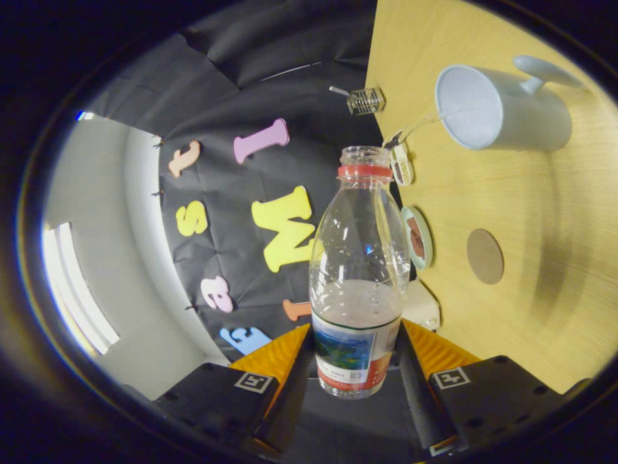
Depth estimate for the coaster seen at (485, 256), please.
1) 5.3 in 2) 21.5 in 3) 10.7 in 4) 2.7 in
3)
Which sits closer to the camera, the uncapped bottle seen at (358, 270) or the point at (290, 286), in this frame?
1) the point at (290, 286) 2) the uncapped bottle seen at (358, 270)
2)
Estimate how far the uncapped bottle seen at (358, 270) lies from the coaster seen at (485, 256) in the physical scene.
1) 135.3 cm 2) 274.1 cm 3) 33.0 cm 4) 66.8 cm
3)
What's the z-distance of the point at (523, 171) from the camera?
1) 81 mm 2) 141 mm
2)
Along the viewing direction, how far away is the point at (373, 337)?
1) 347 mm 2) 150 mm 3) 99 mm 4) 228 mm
3)
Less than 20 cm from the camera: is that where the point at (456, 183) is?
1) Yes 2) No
2)
